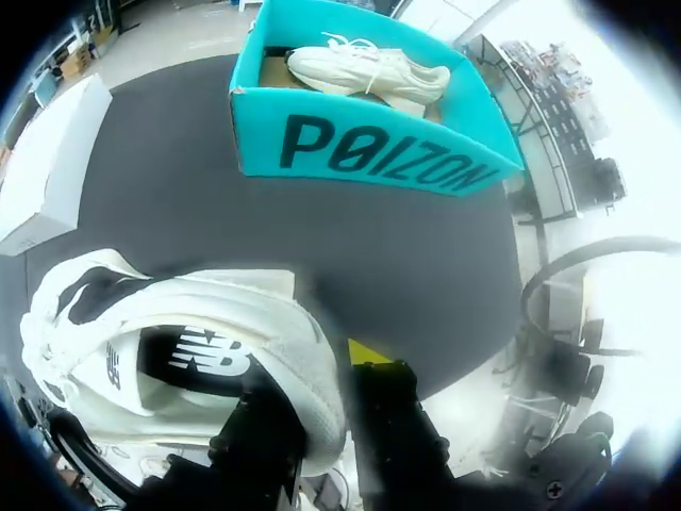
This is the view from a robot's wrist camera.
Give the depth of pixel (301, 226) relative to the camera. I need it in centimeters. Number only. 29.0
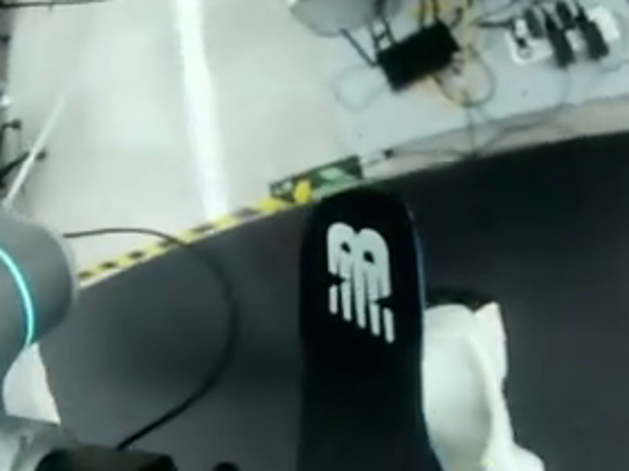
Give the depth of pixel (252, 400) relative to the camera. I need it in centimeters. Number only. 54.9
